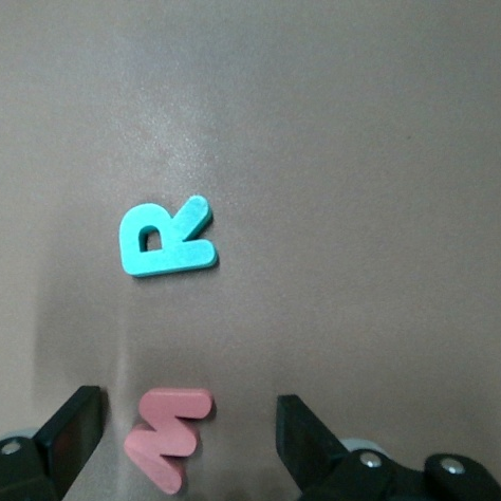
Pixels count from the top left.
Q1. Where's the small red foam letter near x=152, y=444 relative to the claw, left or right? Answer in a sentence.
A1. To bring the tool in line with the small red foam letter near x=152, y=444, nudge it left.

